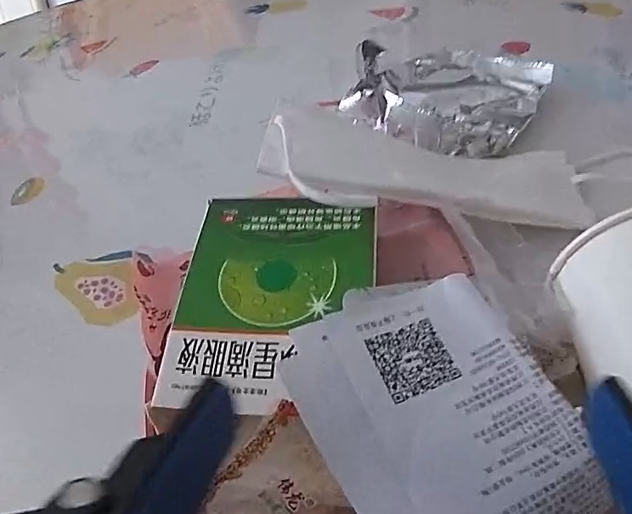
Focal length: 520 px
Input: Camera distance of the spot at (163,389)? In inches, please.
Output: About 6 inches.
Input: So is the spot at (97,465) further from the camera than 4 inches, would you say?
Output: yes
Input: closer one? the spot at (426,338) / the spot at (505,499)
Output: The spot at (505,499) is closer.
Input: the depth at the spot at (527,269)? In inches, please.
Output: That's 8 inches.
